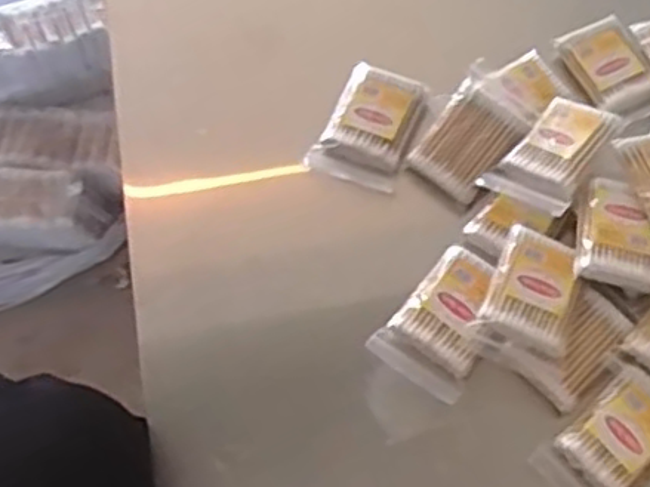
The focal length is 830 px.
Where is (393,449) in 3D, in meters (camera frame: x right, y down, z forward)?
(0.042, 0.127, 0.506)

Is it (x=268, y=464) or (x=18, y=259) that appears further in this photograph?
(x=18, y=259)

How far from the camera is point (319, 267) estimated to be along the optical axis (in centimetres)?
56.3

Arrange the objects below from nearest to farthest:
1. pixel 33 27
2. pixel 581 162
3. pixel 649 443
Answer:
pixel 649 443 → pixel 581 162 → pixel 33 27

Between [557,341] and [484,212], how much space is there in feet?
0.344

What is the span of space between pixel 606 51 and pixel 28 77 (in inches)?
28.35

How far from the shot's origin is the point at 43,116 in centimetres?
105.5

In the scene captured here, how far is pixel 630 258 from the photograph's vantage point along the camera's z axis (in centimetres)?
50.6

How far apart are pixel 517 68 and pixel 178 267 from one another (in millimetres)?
282

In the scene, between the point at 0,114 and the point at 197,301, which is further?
the point at 0,114

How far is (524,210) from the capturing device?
544mm

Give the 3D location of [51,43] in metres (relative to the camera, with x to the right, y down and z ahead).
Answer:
(-0.313, -0.231, 1.021)

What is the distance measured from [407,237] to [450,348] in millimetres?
89

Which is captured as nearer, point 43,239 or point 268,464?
point 268,464

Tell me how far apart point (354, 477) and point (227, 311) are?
0.450 feet

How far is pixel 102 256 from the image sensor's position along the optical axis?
106.2cm

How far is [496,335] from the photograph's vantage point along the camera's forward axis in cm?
51.1

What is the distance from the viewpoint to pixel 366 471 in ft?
1.655

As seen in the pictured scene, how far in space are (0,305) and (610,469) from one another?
2.661 ft

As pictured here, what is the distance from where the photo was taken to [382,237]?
0.568 metres

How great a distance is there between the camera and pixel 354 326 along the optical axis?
0.538 m

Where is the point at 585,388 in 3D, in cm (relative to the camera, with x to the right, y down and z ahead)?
(16.4, 9.1, 50.4)

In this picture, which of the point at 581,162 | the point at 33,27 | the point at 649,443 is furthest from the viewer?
the point at 33,27
